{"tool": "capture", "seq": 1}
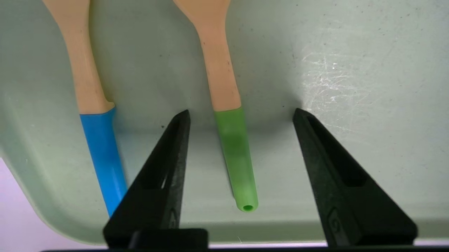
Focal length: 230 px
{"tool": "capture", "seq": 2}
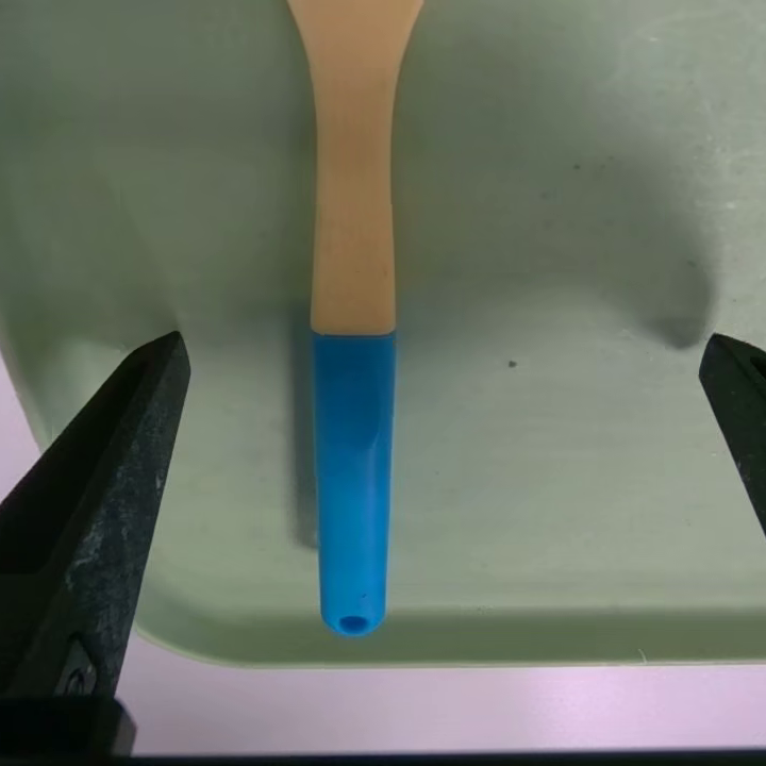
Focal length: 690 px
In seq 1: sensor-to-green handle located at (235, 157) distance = 117 millimetres
